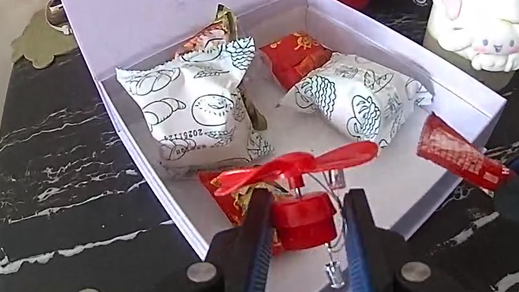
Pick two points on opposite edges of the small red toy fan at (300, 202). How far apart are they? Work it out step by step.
Actual size ≈ 3.0 cm
Edge pixels: (293, 152), (308, 248)
Size in pixels = √((308 - 293)² + (248 - 152)²) = 97 px
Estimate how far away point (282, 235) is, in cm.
10.8
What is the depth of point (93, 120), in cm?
30.8
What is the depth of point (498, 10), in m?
0.269
